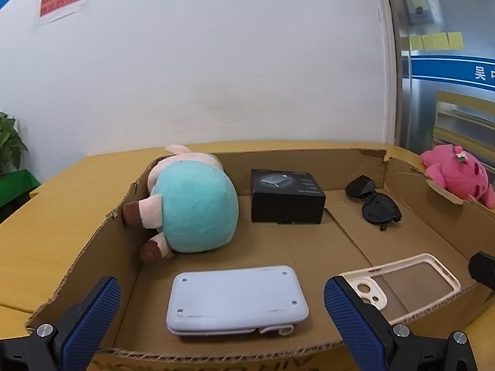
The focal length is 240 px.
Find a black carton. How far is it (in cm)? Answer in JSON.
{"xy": [286, 195], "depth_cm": 31.5}
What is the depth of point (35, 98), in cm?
74.8
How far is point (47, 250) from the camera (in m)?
0.294
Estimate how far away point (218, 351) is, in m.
0.164
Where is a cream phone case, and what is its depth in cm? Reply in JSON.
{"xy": [405, 286], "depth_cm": 19.5}
